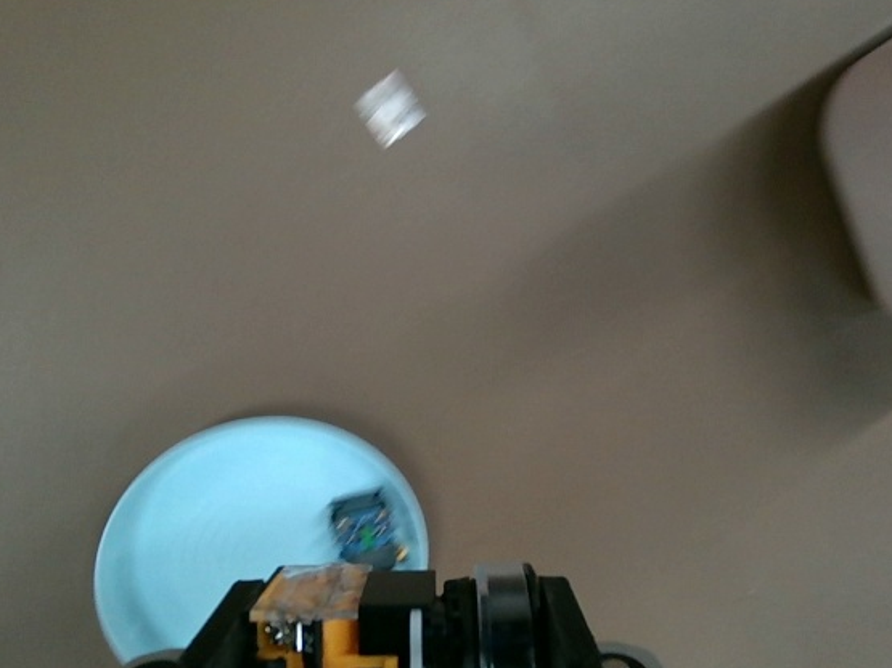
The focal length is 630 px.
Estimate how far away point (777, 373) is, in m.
0.448
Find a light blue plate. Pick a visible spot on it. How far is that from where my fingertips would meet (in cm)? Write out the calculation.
Where the fingertips would meet: at (403, 603), depth: about 16.4 cm
Light blue plate: at (229, 506), depth: about 36.3 cm
Ahead = object depth - fingertip depth = 36.3 - 16.4 = 19.9 cm
Right of the fingertips: about -11.4 cm
Down from the fingertips: about 1.9 cm
Straight-line distance = sqrt(ahead^2 + right^2 + down^2) = sqrt(19.9^2 + (-11.4)^2 + 1.9^2) = 23.0 cm
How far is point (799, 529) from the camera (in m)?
0.478
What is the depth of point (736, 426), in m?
0.447
